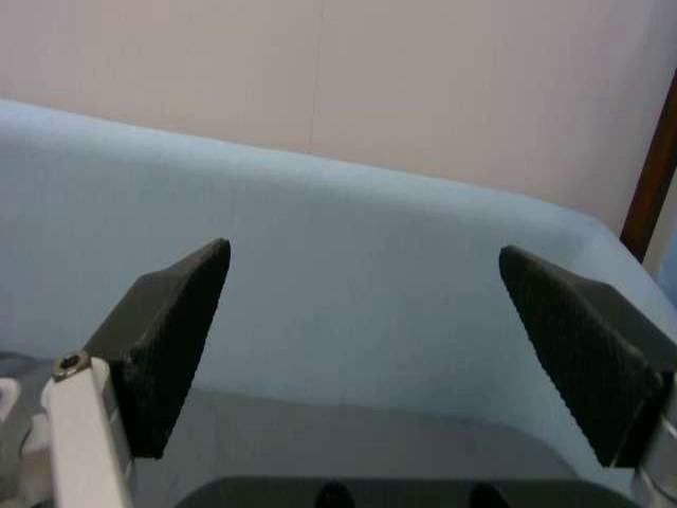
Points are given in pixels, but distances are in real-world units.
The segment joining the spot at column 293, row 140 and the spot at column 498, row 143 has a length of 26.9 cm.
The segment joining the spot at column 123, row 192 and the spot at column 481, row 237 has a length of 34.8 cm.
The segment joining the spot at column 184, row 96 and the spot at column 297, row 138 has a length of 14.4 cm.
